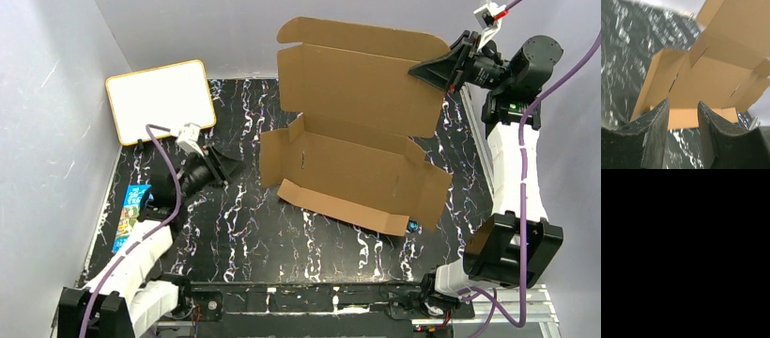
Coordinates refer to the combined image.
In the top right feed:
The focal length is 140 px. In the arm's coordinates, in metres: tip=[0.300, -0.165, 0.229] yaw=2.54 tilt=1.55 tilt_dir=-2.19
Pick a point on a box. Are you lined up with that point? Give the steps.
Box: pixel (715, 81)
Spot straight below the gripper: (614, 144)
Error right in the image ≈ 0.182 m
Error up in the image ≈ 0.178 m
Image right, in the arm's axes = (cos(yaw), sin(yaw)) = (cos(2.54), sin(2.54)) = (-0.824, 0.566)
Image up, in the arm's axes = (-sin(yaw), cos(yaw)) = (-0.566, -0.824)
Move = error right × image right + error up × image up = 0.182 × (-0.824, 0.566) + 0.178 × (-0.566, -0.824) = (-0.251, -0.044) m
Goal = tip + move = (0.300, -0.165) + (-0.251, -0.044) = (0.049, -0.209) m
Distance to move = √((-0.251)² + (-0.044)²) = 0.255 m
Lined up (within 0.02 m)? 0.255 ≥ 0.02, so no
